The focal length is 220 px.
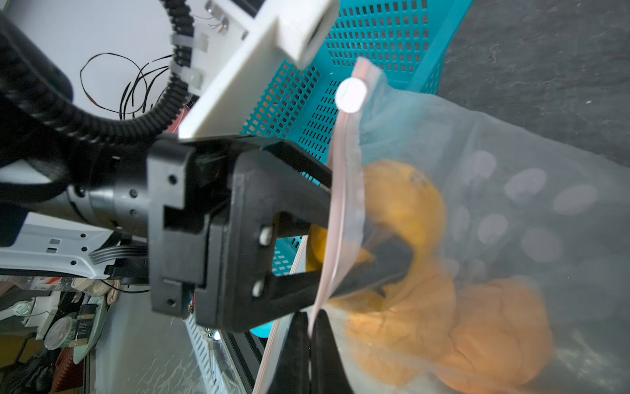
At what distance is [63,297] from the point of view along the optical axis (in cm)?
96.2

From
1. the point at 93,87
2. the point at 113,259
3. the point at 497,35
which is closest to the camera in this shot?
the point at 497,35

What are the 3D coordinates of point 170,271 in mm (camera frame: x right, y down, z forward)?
(-50, 25, 80)

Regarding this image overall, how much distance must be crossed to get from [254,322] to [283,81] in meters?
0.354

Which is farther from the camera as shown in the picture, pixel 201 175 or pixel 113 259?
pixel 113 259

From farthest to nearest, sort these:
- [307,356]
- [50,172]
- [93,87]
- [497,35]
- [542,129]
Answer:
1. [93,87]
2. [497,35]
3. [542,129]
4. [50,172]
5. [307,356]

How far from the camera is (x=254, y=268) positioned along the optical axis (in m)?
0.078

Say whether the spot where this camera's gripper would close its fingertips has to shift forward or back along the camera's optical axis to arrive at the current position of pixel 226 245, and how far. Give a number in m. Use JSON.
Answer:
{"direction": "back", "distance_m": 0.021}

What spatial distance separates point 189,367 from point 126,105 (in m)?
0.558

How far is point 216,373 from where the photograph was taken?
0.345 metres

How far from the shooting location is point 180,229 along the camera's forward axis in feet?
0.248

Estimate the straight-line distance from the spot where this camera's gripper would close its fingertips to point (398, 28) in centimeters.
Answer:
29.5

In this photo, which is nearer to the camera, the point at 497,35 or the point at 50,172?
the point at 50,172

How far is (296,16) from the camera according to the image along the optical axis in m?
0.082

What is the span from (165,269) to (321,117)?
0.338 metres

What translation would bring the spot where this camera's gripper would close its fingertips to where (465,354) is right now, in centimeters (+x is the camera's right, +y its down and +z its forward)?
(10.6, 4.9, 5.4)

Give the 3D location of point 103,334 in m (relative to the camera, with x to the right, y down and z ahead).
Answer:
(-0.598, 0.375, 0.640)

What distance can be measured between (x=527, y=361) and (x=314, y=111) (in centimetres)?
36.9

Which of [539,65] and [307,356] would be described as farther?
[539,65]

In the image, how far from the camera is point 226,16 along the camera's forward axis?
85 millimetres

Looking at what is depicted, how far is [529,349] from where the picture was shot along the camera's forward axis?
0.150 m

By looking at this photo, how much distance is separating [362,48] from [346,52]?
0.032 metres

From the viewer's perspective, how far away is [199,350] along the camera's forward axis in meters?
0.383

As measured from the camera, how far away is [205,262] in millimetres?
76

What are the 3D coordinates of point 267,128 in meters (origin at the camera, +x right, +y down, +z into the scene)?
(-0.070, -0.108, 0.377)

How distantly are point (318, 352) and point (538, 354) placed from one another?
0.594 ft

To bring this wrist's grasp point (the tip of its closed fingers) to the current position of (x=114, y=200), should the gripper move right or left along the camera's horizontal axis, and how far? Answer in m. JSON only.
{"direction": "left", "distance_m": 0.089}
